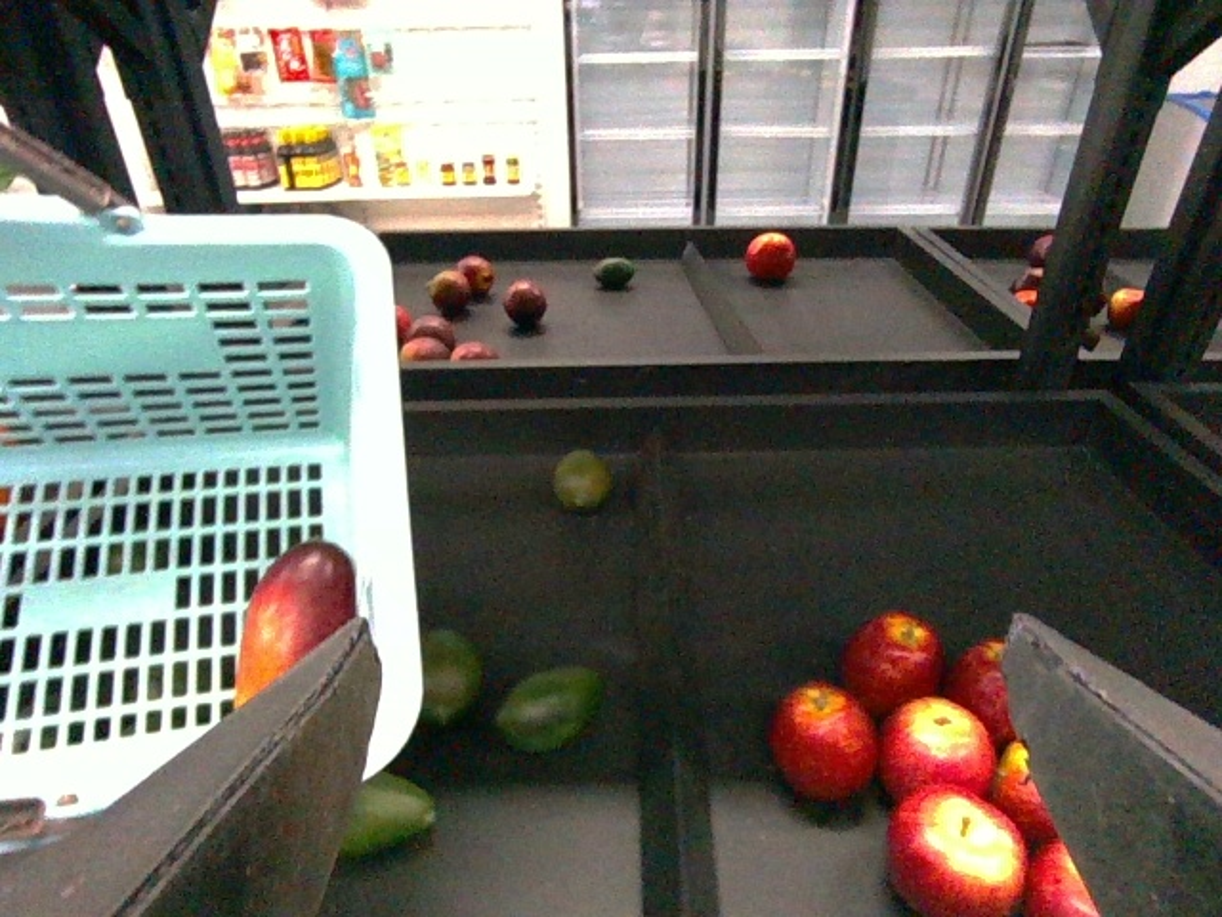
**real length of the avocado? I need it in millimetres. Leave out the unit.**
85

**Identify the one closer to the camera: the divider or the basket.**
basket

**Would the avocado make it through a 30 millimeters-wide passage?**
No

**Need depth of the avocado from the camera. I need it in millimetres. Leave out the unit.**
572

